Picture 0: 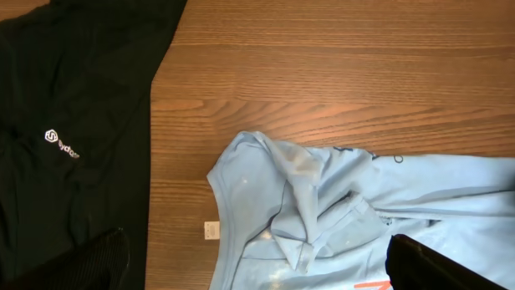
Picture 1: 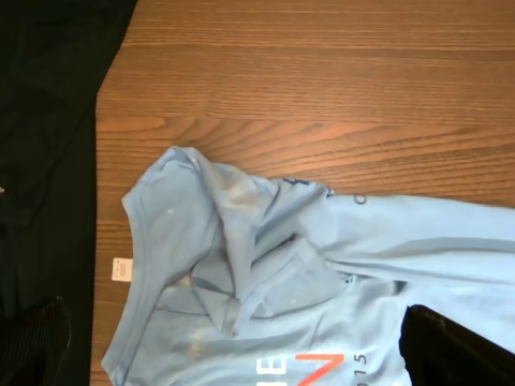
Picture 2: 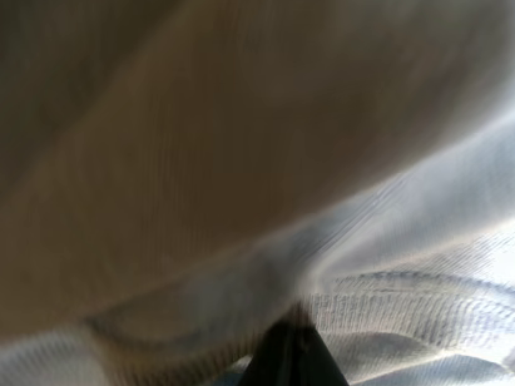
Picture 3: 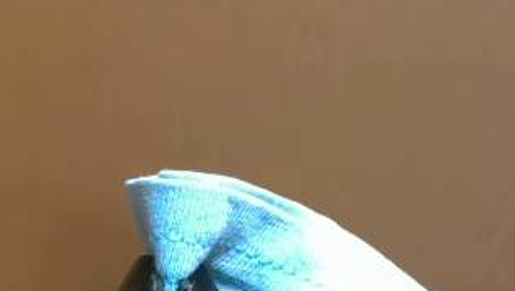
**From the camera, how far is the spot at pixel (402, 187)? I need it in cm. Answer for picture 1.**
42.6 cm

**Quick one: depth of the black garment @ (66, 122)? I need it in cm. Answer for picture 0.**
39.8 cm

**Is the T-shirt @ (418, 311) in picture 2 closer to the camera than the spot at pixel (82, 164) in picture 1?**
Yes

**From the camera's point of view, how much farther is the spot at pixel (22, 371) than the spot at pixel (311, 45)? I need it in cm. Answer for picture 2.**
3.6 cm

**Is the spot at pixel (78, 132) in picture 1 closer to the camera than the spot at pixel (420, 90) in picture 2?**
No

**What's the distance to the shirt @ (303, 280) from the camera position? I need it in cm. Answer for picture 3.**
10.9 cm

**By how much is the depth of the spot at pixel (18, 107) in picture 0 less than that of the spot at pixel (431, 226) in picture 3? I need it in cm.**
15.6 cm

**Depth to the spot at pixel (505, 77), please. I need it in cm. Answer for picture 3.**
44.7 cm

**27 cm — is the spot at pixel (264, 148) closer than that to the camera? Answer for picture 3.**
No

